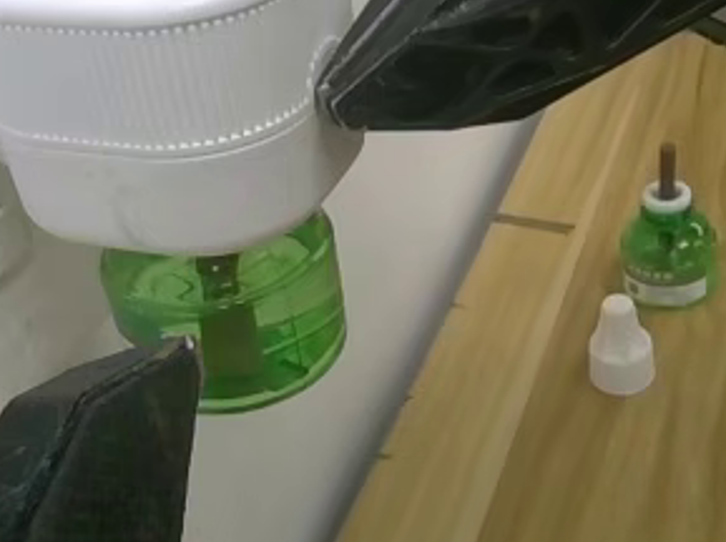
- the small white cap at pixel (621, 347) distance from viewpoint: 39.7 centimeters
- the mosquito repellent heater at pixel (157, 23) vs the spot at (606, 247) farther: The spot at (606, 247)
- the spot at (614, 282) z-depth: 45.0 centimeters
